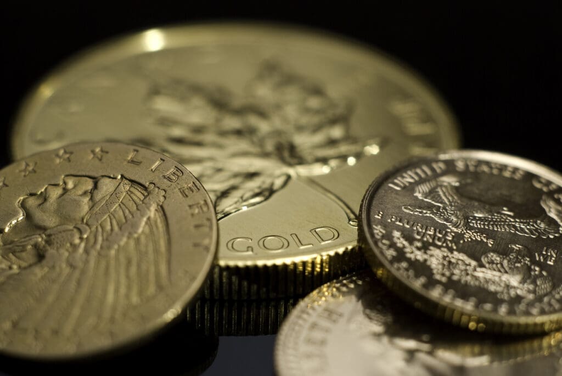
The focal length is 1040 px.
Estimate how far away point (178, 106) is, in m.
0.070
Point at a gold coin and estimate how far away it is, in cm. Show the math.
Location: (251, 135)
Endpoints: (39, 84), (457, 145)
Size in the image = √((457 − 39)² + (145 − 84)²) = 422 px
Real size ≈ 2.8 cm
Distance = focal length × real size / size in the image = 1040 × 2.8 / 422 = 6.9 cm
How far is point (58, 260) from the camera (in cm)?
5.5
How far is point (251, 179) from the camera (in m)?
0.063
